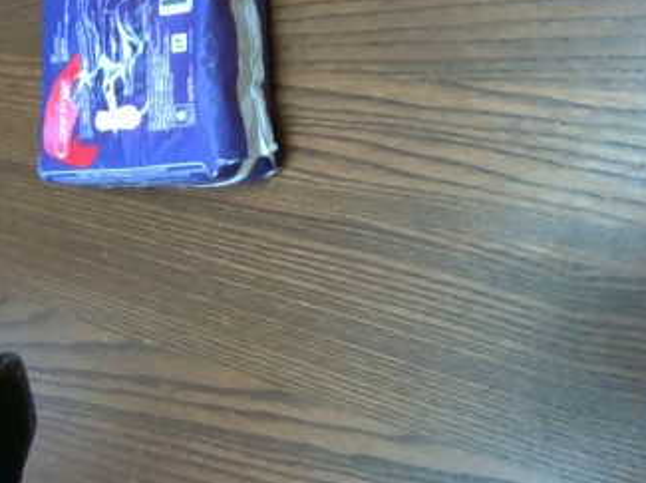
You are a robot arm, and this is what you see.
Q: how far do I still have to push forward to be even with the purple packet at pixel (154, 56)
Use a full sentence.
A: For the fingertips to be even with the purple packet at pixel (154, 56), the arm must advance 0.225 m.
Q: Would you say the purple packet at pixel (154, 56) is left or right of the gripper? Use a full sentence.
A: To bring the tool in line with the purple packet at pixel (154, 56), nudge it left.
